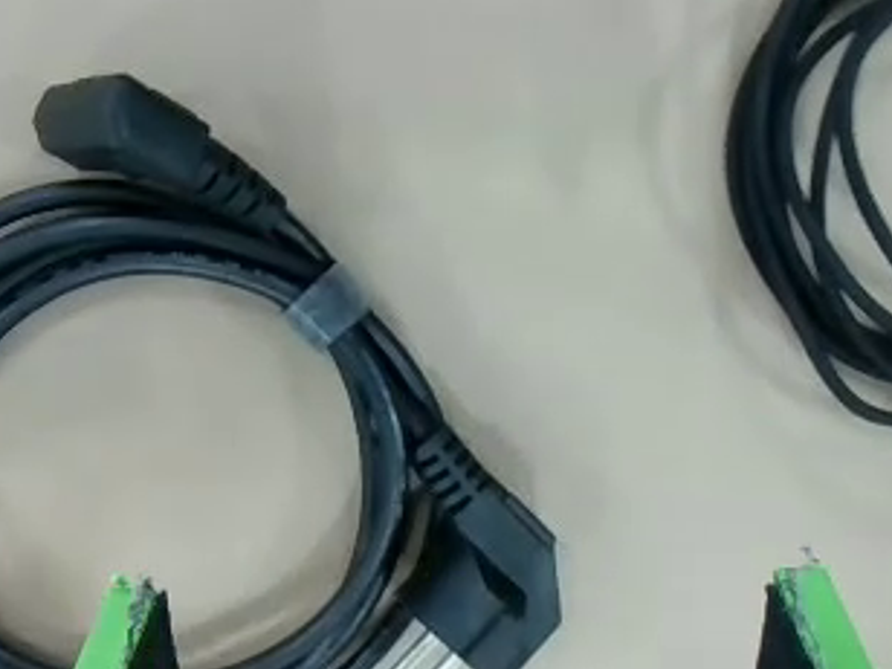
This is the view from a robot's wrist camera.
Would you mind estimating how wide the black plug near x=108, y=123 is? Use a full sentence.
The breadth of the black plug near x=108, y=123 is about 1.7 cm.
